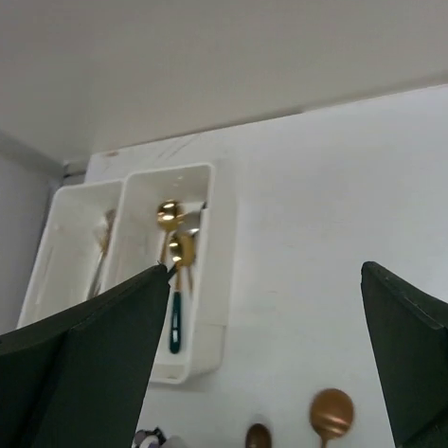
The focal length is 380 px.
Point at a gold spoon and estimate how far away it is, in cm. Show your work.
Location: (331, 412)
Edge pixels: (312, 424), (353, 406)
Apparent size = √((353 - 312)² + (424 - 406)²) = 45 px
Actual size ≈ 4.8 cm
Depth = focal length · actual size / apparent size = 380 · 4.8 / 45 = 40.5 cm
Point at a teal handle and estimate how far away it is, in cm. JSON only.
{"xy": [175, 320], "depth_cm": 50.7}
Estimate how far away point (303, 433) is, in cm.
41.7
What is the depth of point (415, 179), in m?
0.470
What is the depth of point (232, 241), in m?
0.525
